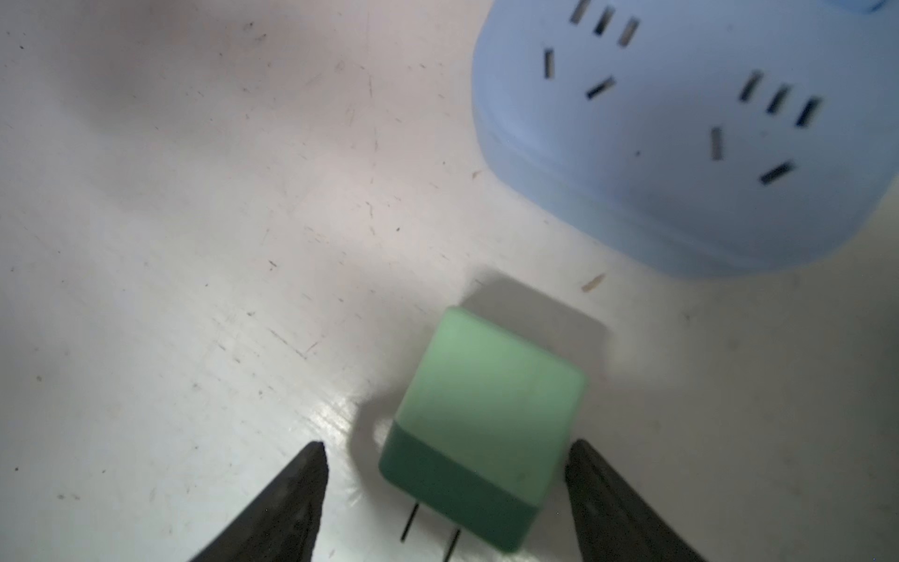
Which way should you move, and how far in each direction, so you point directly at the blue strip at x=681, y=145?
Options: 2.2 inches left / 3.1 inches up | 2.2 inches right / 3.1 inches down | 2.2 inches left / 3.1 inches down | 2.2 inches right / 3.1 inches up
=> 2.2 inches right / 3.1 inches up
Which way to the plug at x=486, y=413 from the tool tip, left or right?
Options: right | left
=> right
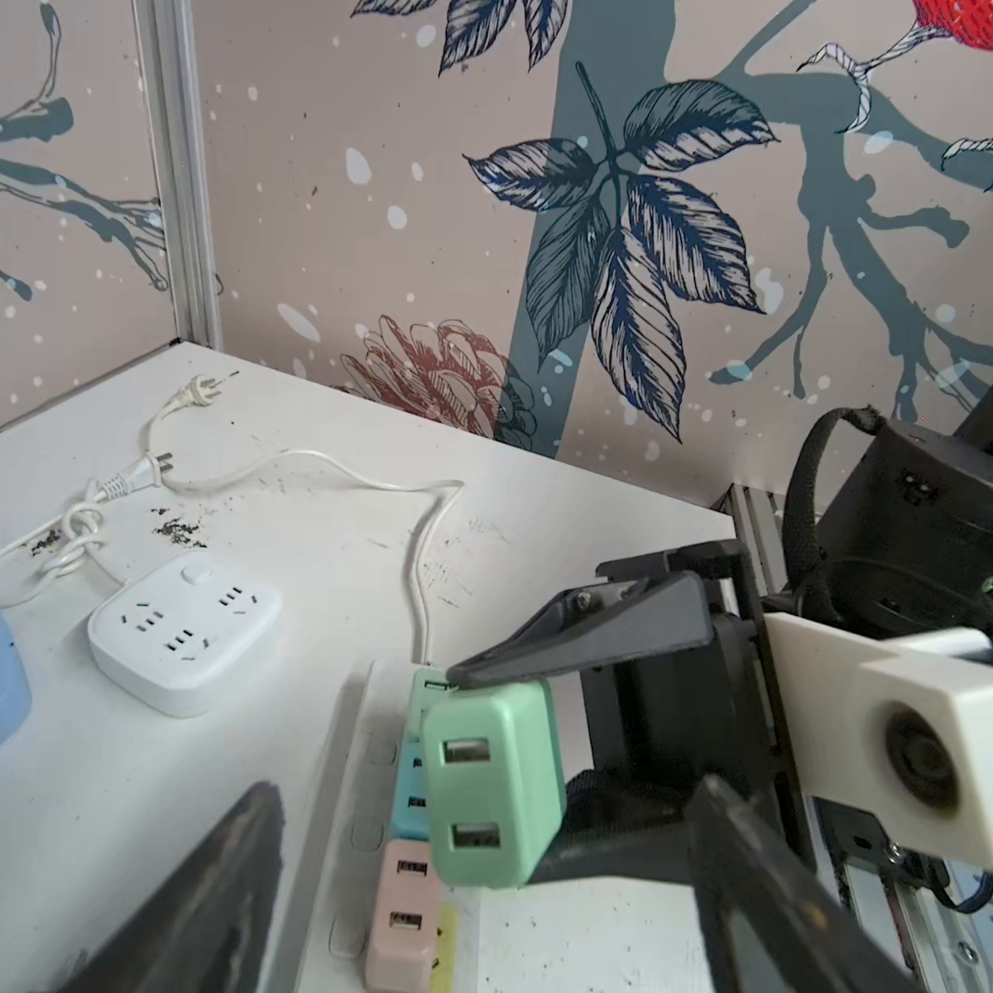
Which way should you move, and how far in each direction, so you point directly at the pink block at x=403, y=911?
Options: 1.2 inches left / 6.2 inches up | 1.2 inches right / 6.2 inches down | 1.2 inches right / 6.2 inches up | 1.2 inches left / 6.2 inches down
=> 1.2 inches left / 6.2 inches down
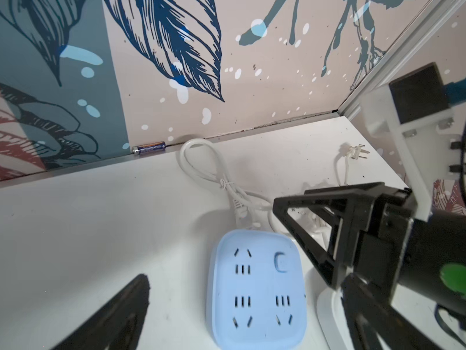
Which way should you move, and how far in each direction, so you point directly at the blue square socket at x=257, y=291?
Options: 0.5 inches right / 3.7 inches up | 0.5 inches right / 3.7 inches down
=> 0.5 inches right / 3.7 inches down
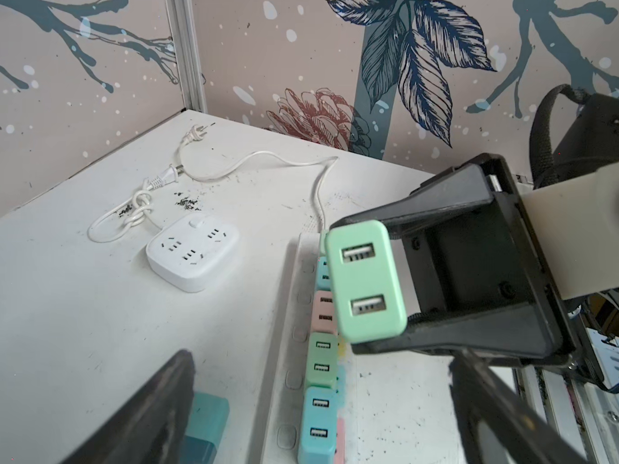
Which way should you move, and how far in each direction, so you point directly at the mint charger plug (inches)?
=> 0.7 inches right / 0.4 inches up
